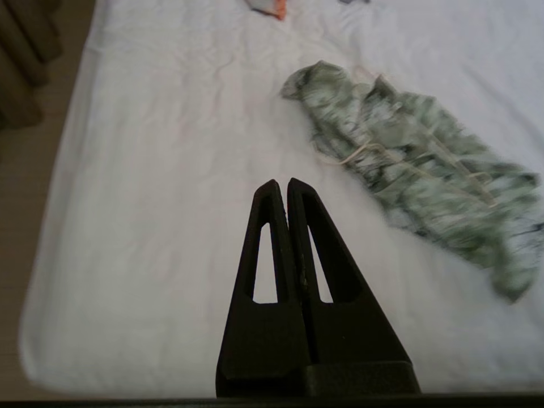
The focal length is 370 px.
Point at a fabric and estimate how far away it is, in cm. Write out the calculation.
Location: (456, 196)
Endpoints: (294, 73), (540, 256)
Size in pixels = sqrt((540 - 294)^2 + (256 - 73)^2) = 307 px
Physical size ≈ 50.4 cm
Depth = focal length * physical size / size in pixels = 370 * 50.4 / 307 = 60.7 cm
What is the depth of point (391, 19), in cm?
85.5
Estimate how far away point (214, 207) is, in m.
0.641
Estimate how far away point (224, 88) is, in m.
0.757
